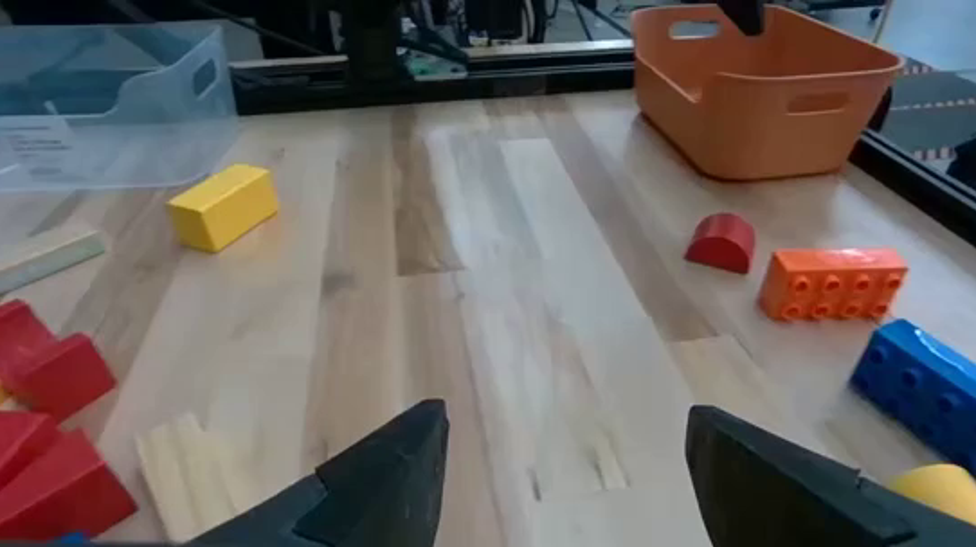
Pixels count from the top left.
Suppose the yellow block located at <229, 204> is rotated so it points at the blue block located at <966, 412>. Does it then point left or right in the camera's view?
right

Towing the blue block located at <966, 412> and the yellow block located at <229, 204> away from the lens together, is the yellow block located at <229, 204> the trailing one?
no

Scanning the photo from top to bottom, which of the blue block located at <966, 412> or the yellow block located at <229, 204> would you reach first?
the yellow block

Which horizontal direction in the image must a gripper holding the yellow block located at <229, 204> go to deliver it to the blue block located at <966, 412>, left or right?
right

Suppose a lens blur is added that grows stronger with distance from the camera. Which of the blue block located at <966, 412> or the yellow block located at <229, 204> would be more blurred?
the yellow block

